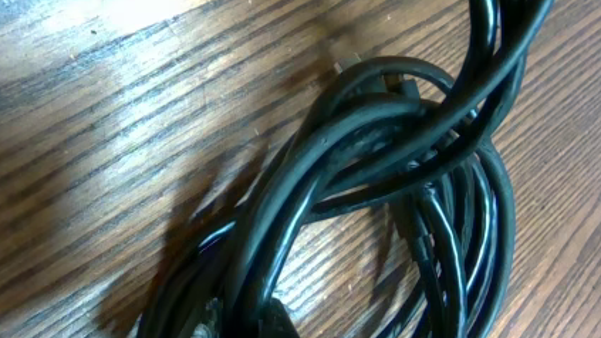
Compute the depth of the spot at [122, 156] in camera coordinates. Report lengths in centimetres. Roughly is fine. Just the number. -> 10
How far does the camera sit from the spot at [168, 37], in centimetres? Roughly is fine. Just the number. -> 11
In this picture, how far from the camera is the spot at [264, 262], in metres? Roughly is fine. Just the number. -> 0.09
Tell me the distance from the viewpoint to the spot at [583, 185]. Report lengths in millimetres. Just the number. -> 213
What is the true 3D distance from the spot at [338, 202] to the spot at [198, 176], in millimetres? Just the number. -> 35
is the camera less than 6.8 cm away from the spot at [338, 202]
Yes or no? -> No
